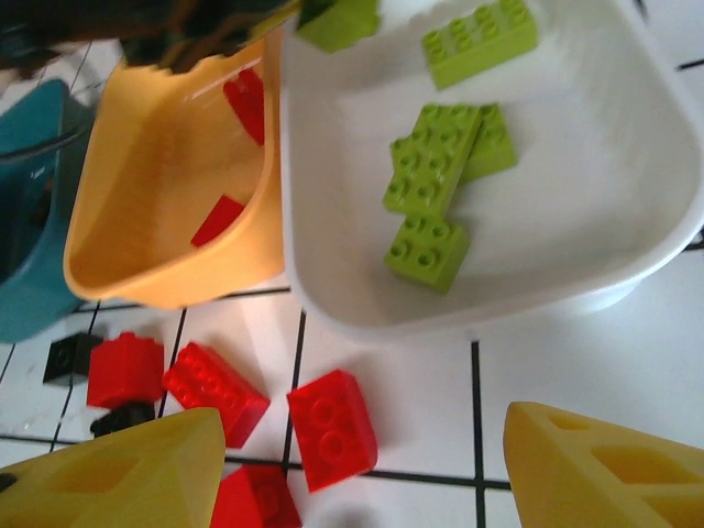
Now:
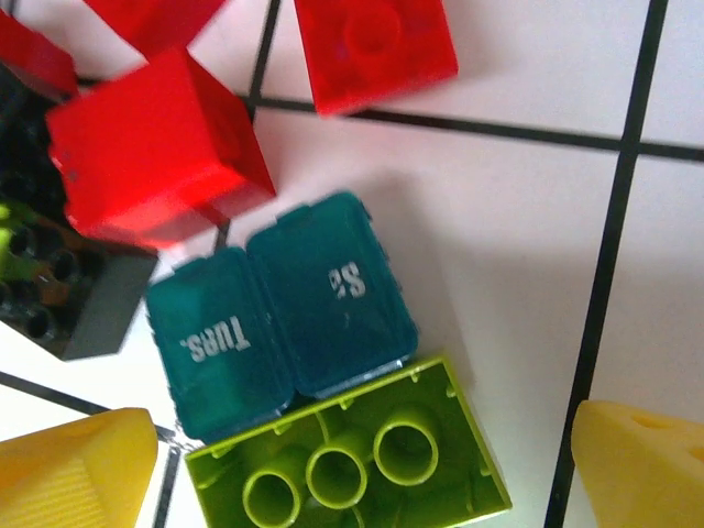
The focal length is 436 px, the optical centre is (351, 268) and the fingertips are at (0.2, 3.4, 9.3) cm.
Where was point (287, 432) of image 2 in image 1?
out of view
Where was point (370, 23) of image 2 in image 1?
[331, 441]
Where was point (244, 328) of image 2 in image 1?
out of view
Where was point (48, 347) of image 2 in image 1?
out of view
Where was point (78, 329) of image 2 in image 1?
out of view
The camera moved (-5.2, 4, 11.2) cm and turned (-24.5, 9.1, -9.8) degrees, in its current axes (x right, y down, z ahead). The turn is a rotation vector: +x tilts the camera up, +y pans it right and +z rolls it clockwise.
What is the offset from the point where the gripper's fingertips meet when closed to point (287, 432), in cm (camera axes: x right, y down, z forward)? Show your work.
Match in image 1: out of view, so can't triangulate
Depth ≈ 10.5 cm
Right of the camera = (x - centre x) × depth / focal length = (287 - 351) × 10.5 / 436 = -1.5 cm
Down from the camera = (y - centre y) × depth / focal length = (432 - 268) × 10.5 / 436 = 3.9 cm
From the fingertips = (right, down, depth) - fingertips = (-1.5, 3.9, 10.5) - (0.2, 3.4, 9.3) = (-1.7, 0.5, 1.2) cm
Between the fingers? maybe
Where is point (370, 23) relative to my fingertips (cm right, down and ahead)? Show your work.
Match in image 1: (331, 441)
Lens distortion: small
Without the rotation = (331, 441) rotated by (24.5, -9.1, 9.8) degrees = (251, 237)
Disparity in y = 237 - 23 = 214 px
Pixels from centre = 237 - 268 = -31 px
Depth = (focal length × move down - pixels from centre × move ahead) / disparity = (436 × 4 - (-31) × 11.2) / 214 = (1744 - (-347.2)) / 214 = 2091.2 / 214 = 9.8 cm
Right of the camera = (x - centre x) × depth / focal length = (370 - 351) × 9.8 / 436 = 0.4 cm
Down from the camera = (y - centre y) × depth / focal length = (23 - 268) × 9.8 / 436 = -5.5 cm
From the fingertips = (right, down, depth) - fingertips = (0.4, -5.5, 9.8) - (0.2, 3.4, 9.3) = (0.2, -8.9, 0.5) cm
Between the fingers? no
